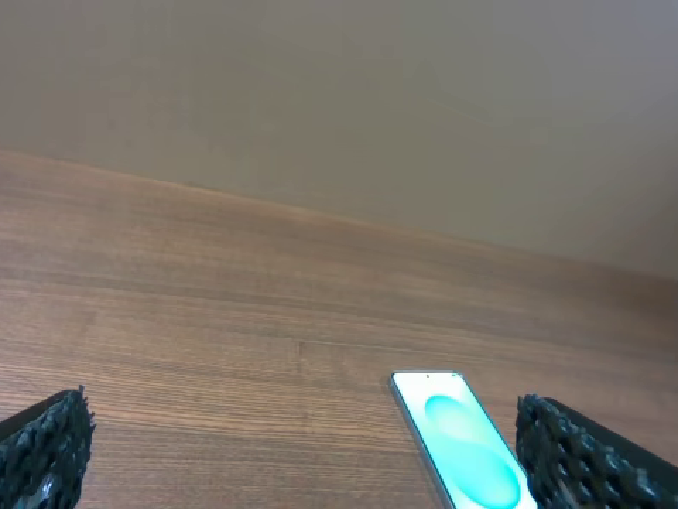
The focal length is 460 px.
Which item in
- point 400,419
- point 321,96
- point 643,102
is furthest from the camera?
point 643,102

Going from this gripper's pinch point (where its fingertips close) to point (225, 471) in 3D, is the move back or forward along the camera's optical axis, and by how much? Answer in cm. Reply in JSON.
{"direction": "forward", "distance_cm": 17.4}

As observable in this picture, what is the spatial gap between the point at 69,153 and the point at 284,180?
0.881 feet

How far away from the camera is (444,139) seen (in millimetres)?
617

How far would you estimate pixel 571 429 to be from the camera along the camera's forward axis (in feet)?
0.278

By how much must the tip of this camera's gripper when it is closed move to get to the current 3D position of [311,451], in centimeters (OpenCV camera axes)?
(-1.2, 9.6, 20.6)

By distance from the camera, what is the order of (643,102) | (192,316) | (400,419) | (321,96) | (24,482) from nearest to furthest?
(24,482)
(400,419)
(192,316)
(321,96)
(643,102)

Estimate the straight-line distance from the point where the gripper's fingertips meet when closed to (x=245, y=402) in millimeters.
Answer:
242

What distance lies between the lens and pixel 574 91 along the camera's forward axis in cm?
61.3

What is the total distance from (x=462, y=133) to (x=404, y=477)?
1.489ft

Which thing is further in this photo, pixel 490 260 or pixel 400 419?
pixel 490 260

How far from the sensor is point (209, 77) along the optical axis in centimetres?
52.8

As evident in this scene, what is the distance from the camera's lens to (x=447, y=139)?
0.618 meters

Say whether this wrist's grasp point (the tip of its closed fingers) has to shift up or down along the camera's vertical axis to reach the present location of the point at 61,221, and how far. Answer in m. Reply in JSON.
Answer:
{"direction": "up", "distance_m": 0.068}

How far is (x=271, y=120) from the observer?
1.859 feet

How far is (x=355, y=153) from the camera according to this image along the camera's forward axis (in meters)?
0.606

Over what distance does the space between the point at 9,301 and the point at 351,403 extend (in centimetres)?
27.1

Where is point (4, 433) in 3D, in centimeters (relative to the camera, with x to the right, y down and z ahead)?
(-5.3, 2.8, 6.8)

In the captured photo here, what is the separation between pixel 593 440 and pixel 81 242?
45.2 centimetres

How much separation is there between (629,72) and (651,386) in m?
0.395

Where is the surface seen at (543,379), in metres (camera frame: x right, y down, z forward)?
(0.195, 0.120, 0.449)

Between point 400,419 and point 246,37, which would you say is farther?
point 246,37

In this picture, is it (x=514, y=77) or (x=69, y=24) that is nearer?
(x=69, y=24)

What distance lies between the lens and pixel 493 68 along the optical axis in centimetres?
58.0

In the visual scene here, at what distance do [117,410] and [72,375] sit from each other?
4.3 cm

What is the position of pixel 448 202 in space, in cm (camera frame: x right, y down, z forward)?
(15.6, -7.4, 66.7)

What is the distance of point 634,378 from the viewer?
0.499 metres
